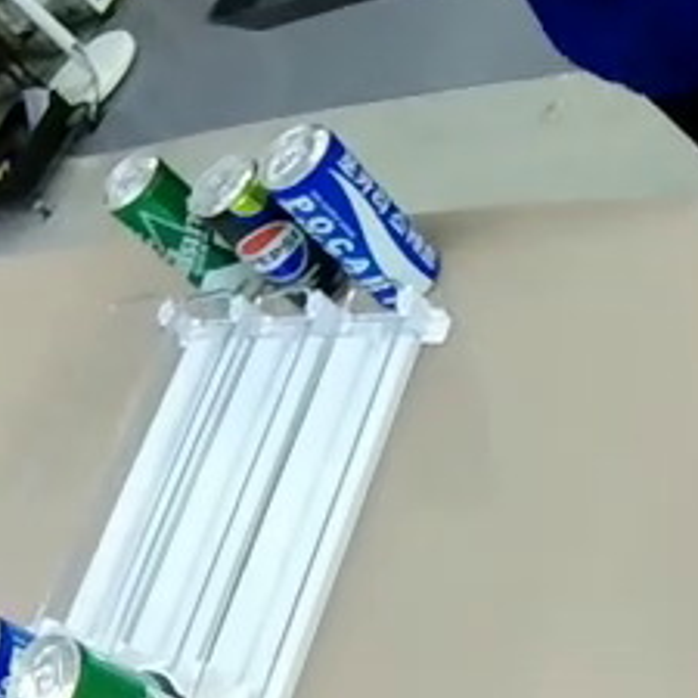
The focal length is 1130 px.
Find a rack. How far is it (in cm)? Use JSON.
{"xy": [212, 572], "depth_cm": 70.2}
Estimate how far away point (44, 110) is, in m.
3.103
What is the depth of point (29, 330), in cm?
99.8
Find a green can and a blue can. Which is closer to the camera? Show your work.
Green can: pixel (141, 187), depth: about 74.0 cm
Blue can: pixel (327, 193), depth: about 65.5 cm
Compare the depths: 65.5 < 74.0
Closer: blue can
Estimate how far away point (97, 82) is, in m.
3.243
